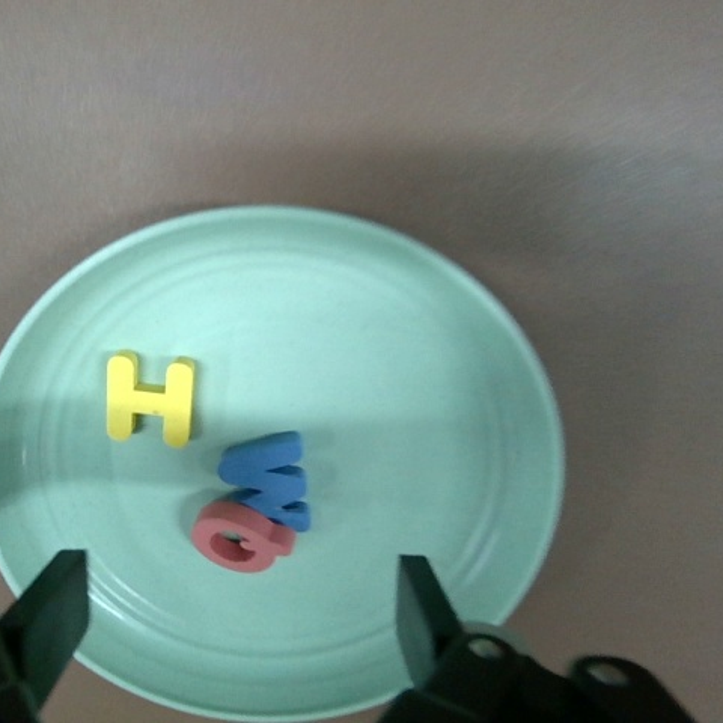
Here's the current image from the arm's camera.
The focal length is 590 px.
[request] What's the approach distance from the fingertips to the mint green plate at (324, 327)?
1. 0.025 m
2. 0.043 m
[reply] 2
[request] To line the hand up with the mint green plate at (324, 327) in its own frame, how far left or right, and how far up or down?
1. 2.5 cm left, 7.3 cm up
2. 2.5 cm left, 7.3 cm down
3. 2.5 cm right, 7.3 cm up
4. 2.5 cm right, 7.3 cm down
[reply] 3
